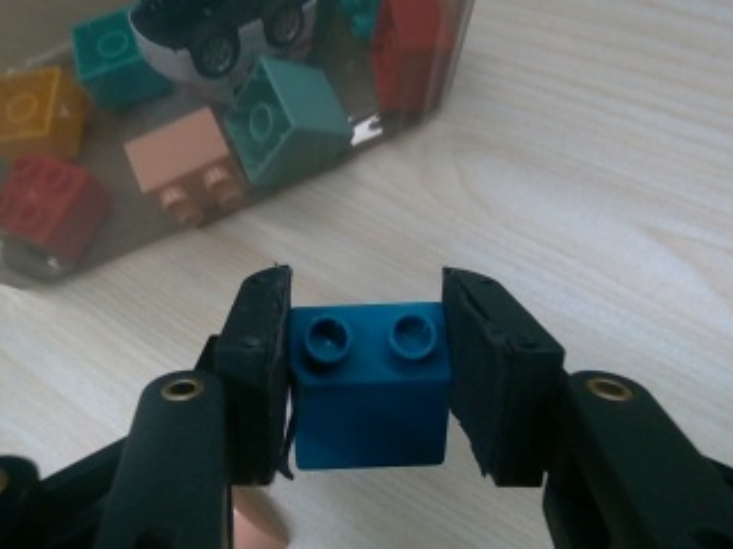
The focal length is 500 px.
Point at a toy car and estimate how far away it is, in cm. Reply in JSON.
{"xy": [202, 37], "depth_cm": 11.8}
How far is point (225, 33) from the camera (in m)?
0.120
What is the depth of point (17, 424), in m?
0.175
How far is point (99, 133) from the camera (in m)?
0.132
